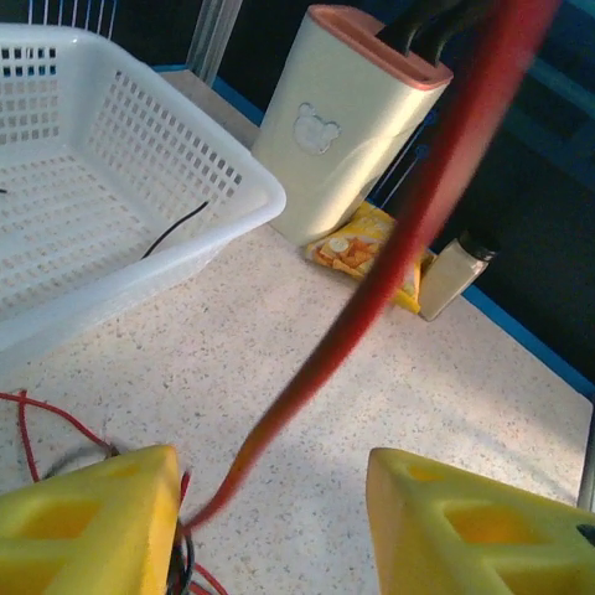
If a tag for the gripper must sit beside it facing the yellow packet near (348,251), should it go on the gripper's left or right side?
right
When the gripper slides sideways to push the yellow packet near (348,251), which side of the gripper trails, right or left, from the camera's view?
left
